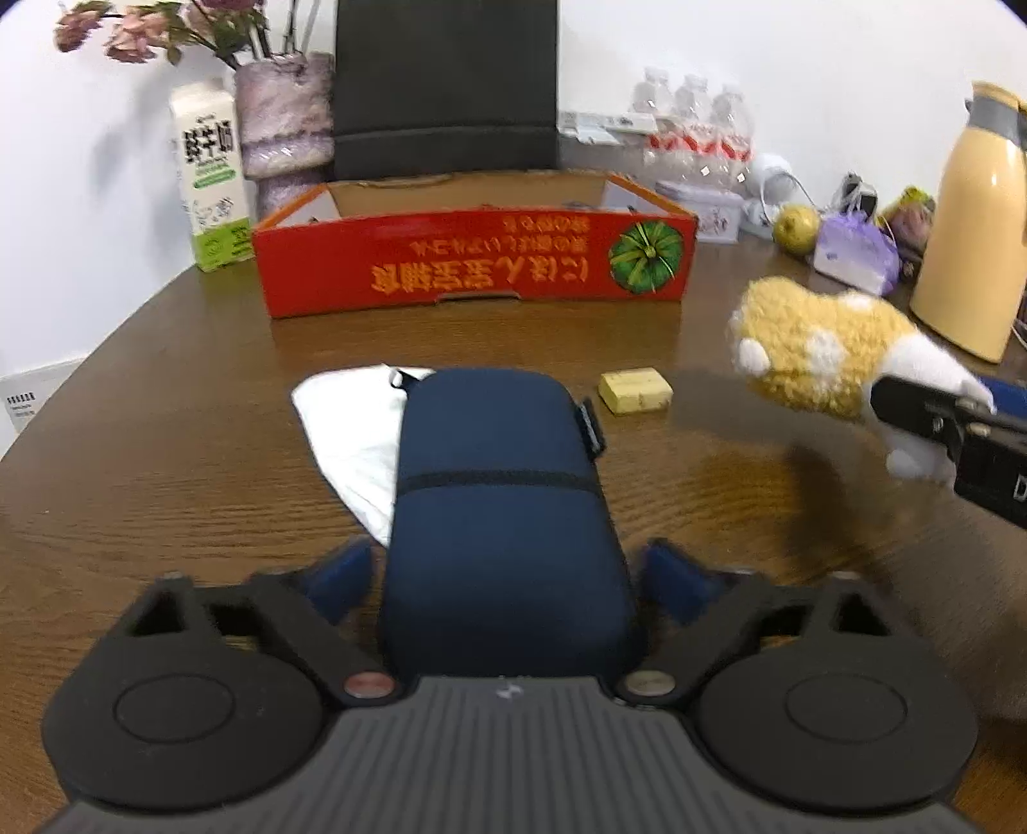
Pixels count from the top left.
The length of the small yellow block near column 635, row 390 is what? Reply in plain English.
=> It measures roughly 0.038 meters.
For the log: distance between the hamster near column 821, row 346 and the small yellow block near column 635, row 390? Reply in plain English.
=> Approximately 0.093 meters.
How far does the brown wooden table near column 162, row 417 sit from the navy pouch near column 500, row 514? Reply in plain English.
=> 0.226 meters or so.
